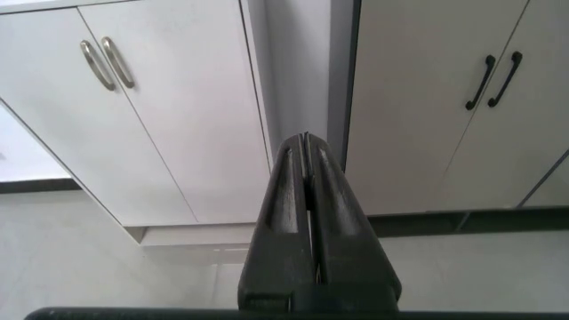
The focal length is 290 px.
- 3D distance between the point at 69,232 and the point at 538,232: 1.711 meters
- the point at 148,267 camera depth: 1.007 meters
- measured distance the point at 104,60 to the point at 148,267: 0.717 meters
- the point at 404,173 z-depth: 0.912 meters
